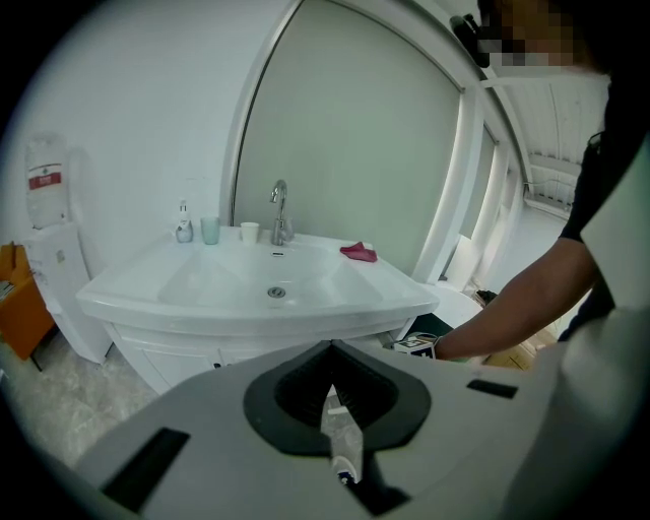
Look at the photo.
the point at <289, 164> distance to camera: 70.8 centimeters.
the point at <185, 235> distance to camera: 45.7 centimeters.
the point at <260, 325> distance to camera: 25.6 centimeters.
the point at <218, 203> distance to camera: 54.4 centimeters.
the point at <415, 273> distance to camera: 140.5 centimeters.
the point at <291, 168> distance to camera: 72.1 centimeters.
